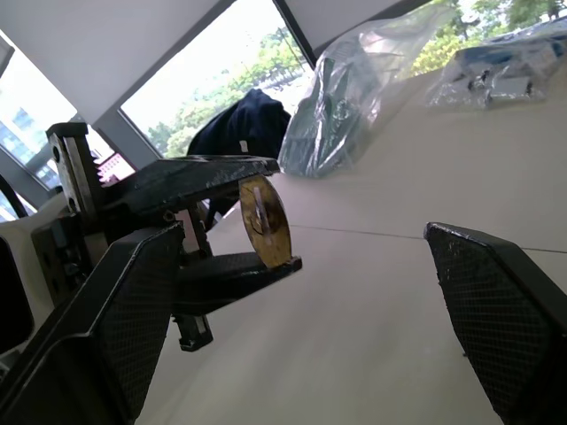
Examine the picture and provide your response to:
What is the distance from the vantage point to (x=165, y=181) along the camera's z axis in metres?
0.115

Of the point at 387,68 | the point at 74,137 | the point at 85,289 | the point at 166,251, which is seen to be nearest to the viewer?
the point at 85,289

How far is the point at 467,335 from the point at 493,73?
39.7 cm

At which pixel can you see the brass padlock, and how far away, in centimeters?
(264, 221), 10.6 centimeters

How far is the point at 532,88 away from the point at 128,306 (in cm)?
42.1

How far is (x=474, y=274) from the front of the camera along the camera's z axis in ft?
0.255

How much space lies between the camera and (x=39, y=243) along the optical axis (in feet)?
0.399

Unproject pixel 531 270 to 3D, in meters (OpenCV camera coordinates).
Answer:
(0.049, 0.011, 0.067)

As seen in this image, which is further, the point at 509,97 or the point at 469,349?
the point at 509,97

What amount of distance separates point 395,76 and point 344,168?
161 mm

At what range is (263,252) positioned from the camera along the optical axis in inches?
4.34

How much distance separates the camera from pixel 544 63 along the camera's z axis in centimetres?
35.2

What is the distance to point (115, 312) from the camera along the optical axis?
0.062 metres

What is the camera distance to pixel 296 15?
85.0 cm

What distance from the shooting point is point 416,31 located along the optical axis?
0.482 meters

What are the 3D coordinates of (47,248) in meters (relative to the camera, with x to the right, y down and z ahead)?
(-0.080, 0.012, 0.121)

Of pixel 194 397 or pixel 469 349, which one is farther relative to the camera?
pixel 194 397

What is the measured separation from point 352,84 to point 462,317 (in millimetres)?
492
